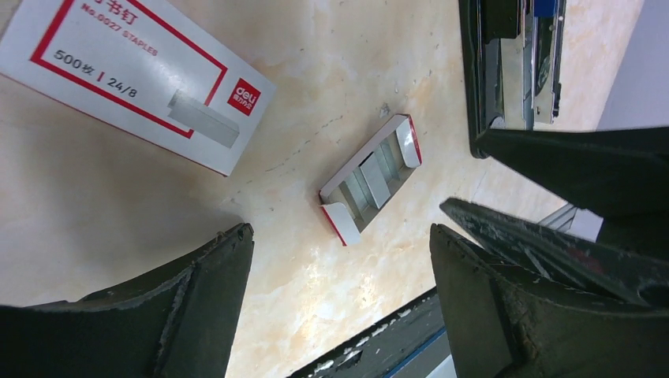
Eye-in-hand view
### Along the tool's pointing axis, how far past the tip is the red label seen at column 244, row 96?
2.0 cm

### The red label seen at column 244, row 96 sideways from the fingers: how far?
left 3.4 cm

